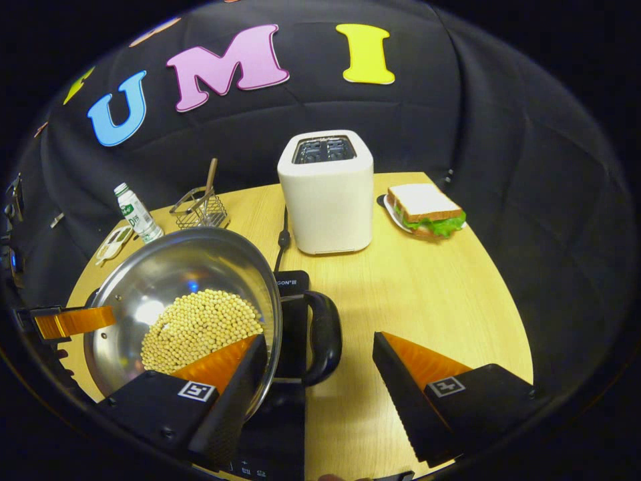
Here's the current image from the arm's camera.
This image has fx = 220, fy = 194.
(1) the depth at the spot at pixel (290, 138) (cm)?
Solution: 59.5 centimeters.
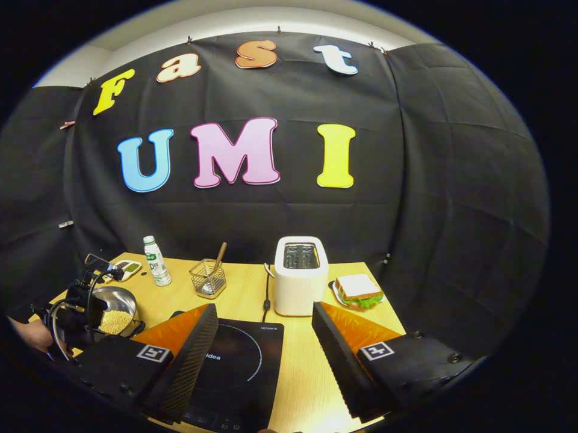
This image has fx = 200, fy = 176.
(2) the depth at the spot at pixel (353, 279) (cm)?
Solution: 51.3 centimeters.
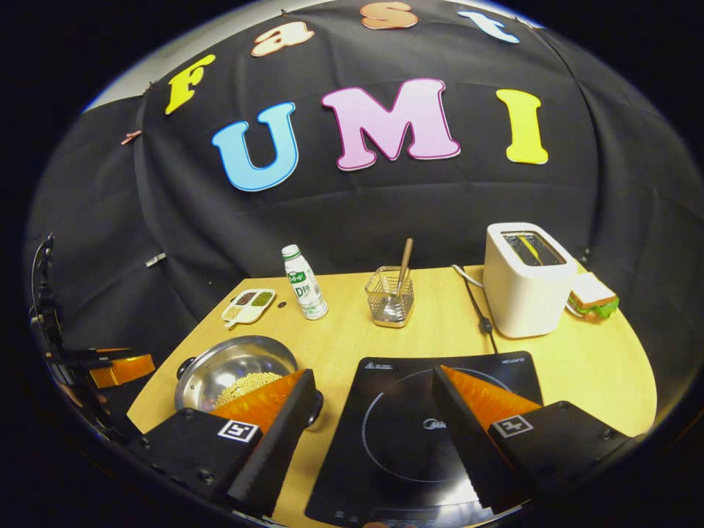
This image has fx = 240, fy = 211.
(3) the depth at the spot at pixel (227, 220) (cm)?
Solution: 80.3 centimeters.
